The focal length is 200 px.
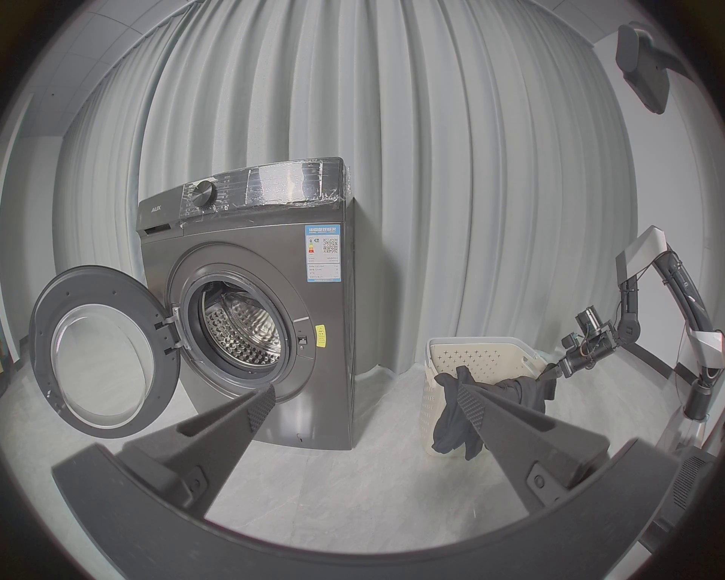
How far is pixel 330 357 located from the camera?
17.15 inches

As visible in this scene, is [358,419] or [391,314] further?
[391,314]

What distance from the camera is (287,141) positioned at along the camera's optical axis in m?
0.74

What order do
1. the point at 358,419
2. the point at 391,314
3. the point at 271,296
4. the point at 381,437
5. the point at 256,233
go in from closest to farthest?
the point at 256,233 → the point at 271,296 → the point at 381,437 → the point at 358,419 → the point at 391,314

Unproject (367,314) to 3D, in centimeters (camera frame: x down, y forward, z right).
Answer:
(11.2, 87.8, 2.2)

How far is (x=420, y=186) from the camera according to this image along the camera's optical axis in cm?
71.9

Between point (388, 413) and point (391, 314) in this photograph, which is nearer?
point (388, 413)

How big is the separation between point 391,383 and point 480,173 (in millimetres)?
1054

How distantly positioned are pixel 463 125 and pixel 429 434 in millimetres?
1156

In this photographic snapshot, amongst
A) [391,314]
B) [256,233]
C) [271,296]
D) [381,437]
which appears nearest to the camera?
[256,233]

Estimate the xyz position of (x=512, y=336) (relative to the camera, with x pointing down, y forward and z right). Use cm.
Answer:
(25.7, 89.0, 82.0)

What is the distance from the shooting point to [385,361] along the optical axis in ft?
3.31

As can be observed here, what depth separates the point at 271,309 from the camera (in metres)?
0.41

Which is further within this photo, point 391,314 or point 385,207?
point 391,314

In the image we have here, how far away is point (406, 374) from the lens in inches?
38.74

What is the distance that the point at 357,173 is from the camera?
0.69 metres

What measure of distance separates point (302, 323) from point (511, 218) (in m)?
1.01

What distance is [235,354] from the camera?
552mm

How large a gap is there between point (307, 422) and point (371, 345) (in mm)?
511

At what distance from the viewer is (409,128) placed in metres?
0.62

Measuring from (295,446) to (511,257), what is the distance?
48.15 inches

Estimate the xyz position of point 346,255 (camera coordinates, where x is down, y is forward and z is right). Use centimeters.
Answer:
(-6.5, 37.8, -3.1)

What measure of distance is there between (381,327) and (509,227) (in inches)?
31.65
